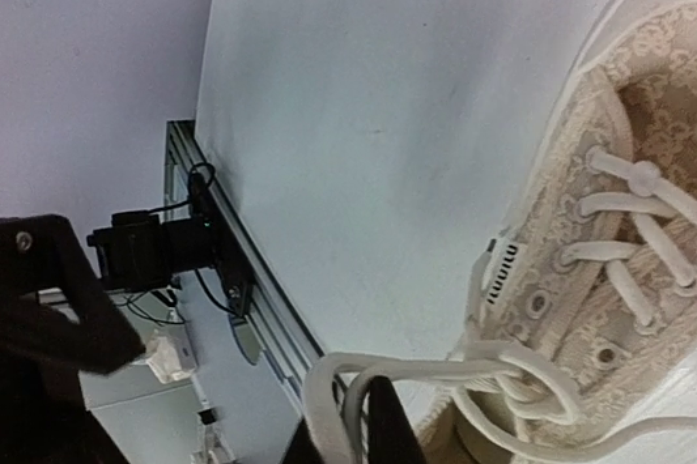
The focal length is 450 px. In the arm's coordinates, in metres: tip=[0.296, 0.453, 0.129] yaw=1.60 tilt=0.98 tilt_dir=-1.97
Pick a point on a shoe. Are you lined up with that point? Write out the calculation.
Shoe: pixel (642, 233)
Spot straight below the gripper: (511, 319)
Error right in the picture ≈ 0.033 m
Error up in the picture ≈ 0.030 m
Picture right, in the arm's axes = (cos(yaw), sin(yaw)) = (cos(1.60), sin(1.60)) = (-0.029, 1.000)
Picture up, in the arm's axes = (-sin(yaw), cos(yaw)) = (-1.000, -0.029)
Move = error right × picture right + error up × picture up = 0.033 × (-0.029, 1.000) + 0.030 × (-1.000, -0.029) = (-0.031, 0.032) m
Goal = tip + move = (0.296, 0.453) + (-0.031, 0.032) = (0.265, 0.485) m
Distance to move = √((-0.031)² + 0.032²) = 0.045 m
Lined up (within 0.02 m)? 0.045 ≥ 0.02, so no
